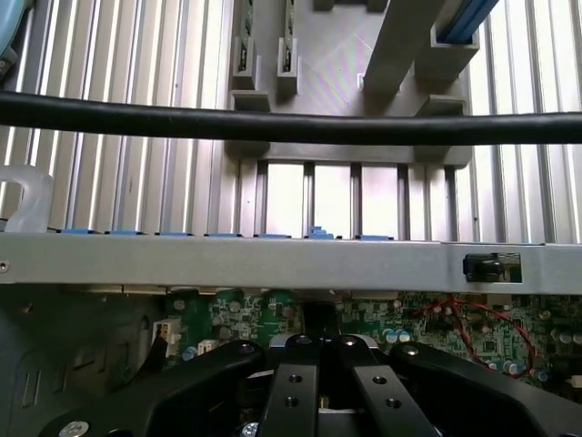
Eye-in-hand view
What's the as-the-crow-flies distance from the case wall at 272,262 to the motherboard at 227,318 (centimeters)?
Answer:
Close to 16.4 centimeters.
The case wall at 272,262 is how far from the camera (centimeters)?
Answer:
Its depth is about 11.7 centimeters.
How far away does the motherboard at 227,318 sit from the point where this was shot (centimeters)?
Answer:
It's roughly 26.5 centimeters from the lens.
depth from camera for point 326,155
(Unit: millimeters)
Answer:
Around 299 millimeters.
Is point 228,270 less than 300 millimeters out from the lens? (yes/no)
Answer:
yes
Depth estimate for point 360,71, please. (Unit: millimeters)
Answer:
Close to 307 millimeters.
